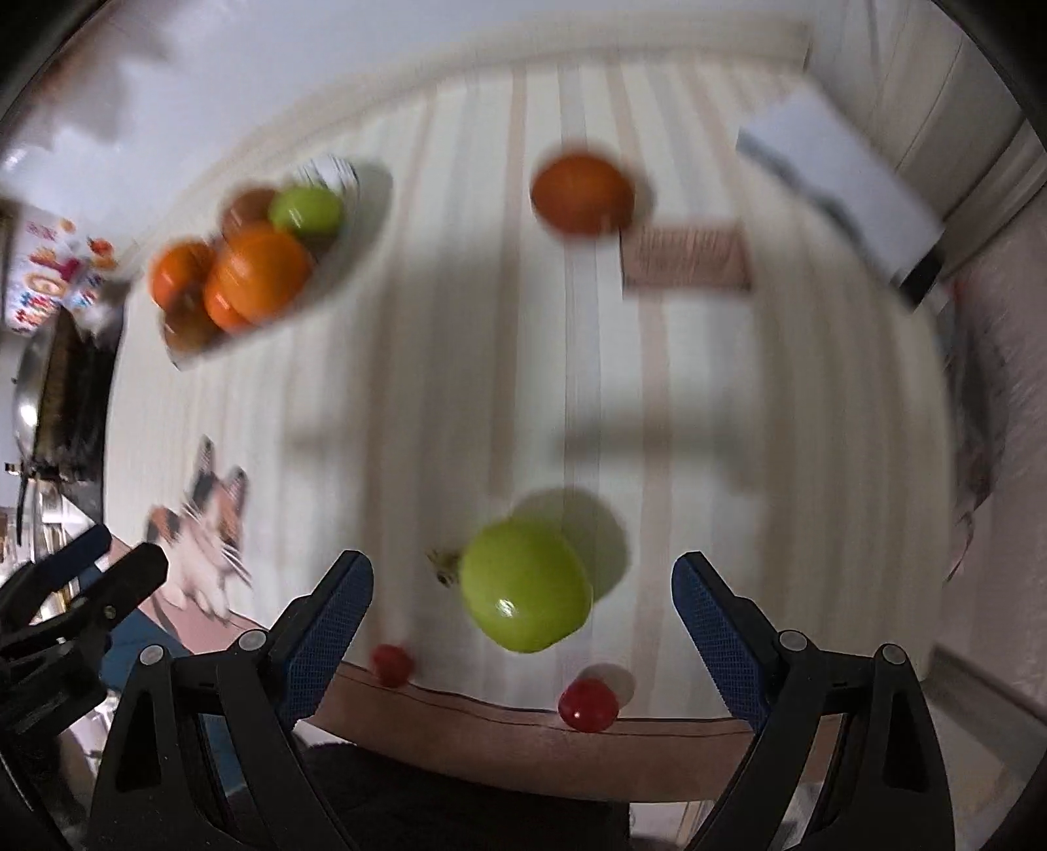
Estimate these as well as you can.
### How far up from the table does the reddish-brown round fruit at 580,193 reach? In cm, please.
4.6 cm

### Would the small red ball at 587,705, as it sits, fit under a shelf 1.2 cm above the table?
no

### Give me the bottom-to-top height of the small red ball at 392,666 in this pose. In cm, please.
2.1 cm

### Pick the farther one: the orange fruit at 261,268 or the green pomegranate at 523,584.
the orange fruit

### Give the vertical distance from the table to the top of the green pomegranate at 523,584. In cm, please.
4.8 cm

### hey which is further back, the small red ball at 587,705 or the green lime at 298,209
the green lime

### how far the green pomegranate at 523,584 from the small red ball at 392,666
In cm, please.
10.9 cm

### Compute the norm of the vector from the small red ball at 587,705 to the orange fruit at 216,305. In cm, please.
35.5 cm

